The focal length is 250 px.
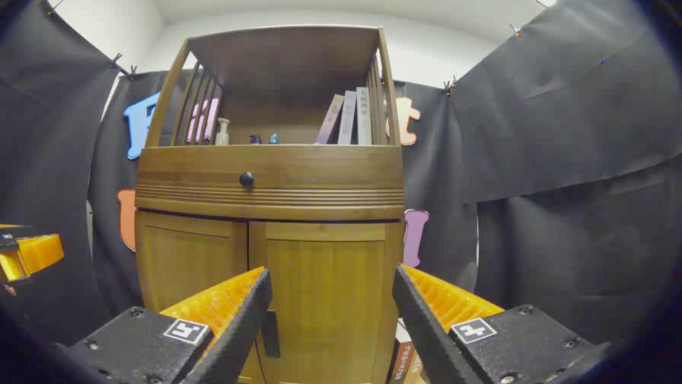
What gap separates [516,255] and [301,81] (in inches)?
40.75

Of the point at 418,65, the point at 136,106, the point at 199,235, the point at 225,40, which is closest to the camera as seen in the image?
the point at 199,235

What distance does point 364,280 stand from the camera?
1.299 feet

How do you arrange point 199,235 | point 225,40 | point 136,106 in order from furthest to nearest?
point 136,106, point 225,40, point 199,235

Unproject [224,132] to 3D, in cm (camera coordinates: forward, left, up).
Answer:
(65.8, 35.0, 20.0)

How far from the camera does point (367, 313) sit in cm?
39.1

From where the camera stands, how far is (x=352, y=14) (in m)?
1.538

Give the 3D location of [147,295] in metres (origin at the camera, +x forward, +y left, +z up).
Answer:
(0.357, 0.410, -0.267)

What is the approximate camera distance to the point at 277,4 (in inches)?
56.00

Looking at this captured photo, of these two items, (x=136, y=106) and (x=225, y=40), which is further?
(x=136, y=106)

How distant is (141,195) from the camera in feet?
1.216

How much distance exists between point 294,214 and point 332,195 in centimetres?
7.2

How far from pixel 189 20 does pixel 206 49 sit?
1718mm

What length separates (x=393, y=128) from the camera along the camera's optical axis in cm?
46.3

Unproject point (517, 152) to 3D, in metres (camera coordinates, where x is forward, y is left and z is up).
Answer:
(0.694, -0.633, 0.145)

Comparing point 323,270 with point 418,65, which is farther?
point 418,65

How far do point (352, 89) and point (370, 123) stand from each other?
25.3 cm

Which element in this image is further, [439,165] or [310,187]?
[439,165]

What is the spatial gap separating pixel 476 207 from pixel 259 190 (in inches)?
38.67

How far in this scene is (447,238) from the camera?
3.287 ft

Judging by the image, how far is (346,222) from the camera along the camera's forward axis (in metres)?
0.407

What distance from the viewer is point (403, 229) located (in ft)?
1.335

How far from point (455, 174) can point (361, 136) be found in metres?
0.630
